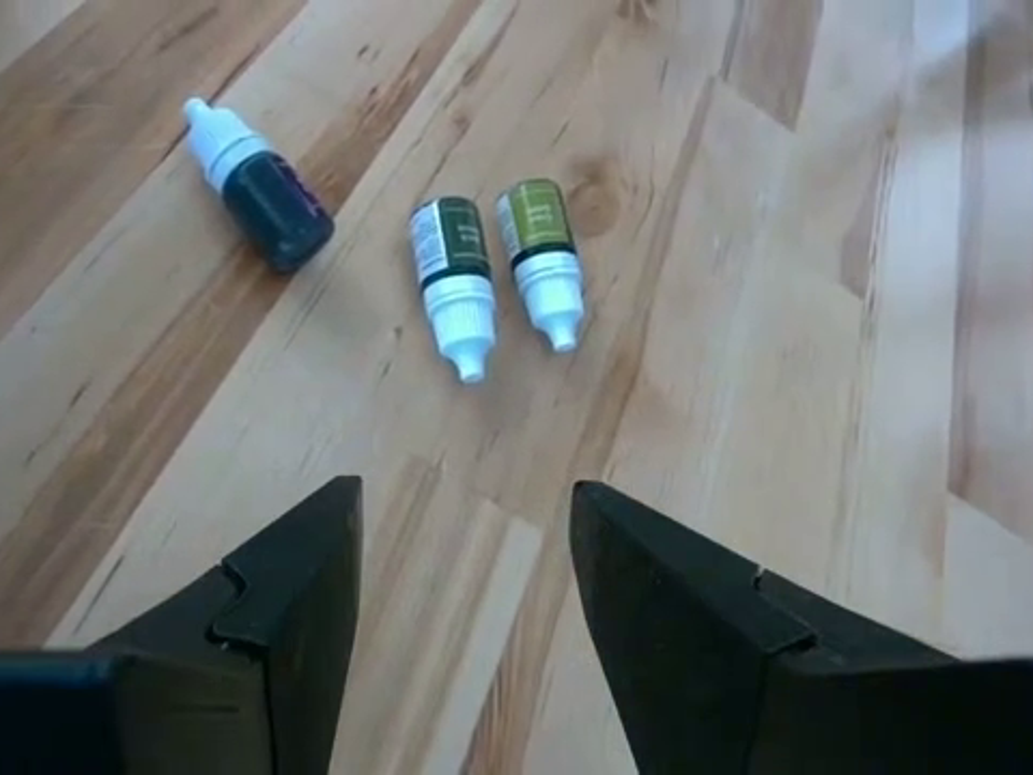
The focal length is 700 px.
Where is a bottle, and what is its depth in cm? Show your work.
Pixel: (274, 207)
Edges: (224, 199), (278, 156)
Size in the image = √((278 - 224)² + (199 - 156)²) = 69 px
Physical size ≈ 1.7 cm
Distance = focal length × physical size / size in the image = 700 × 1.7 / 69 = 17.2 cm
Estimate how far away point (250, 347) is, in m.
0.171
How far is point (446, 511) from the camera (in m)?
0.174
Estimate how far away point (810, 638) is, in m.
0.061
